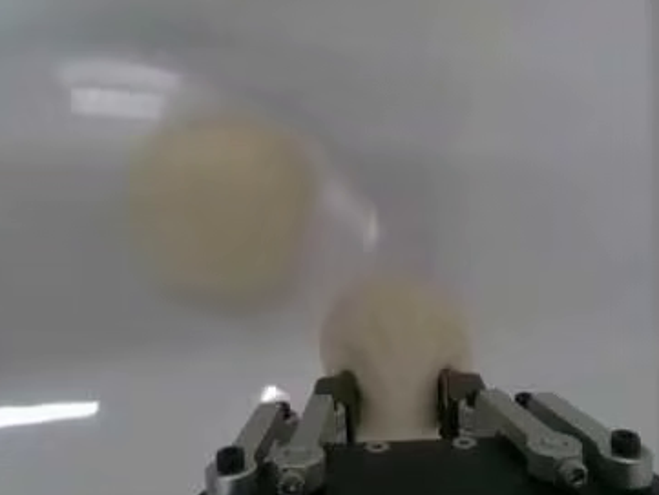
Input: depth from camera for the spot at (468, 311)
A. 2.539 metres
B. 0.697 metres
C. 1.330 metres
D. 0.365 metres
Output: D.
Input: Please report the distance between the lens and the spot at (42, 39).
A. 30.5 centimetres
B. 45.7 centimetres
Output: A.
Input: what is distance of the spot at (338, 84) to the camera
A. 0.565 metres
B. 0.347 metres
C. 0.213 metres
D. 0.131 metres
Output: B.
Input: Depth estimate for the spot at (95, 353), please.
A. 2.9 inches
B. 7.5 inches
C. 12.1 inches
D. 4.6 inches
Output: C.
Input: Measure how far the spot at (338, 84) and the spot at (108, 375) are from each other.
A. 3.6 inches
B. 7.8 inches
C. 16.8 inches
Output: B.
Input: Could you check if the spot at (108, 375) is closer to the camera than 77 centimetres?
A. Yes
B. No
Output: A.
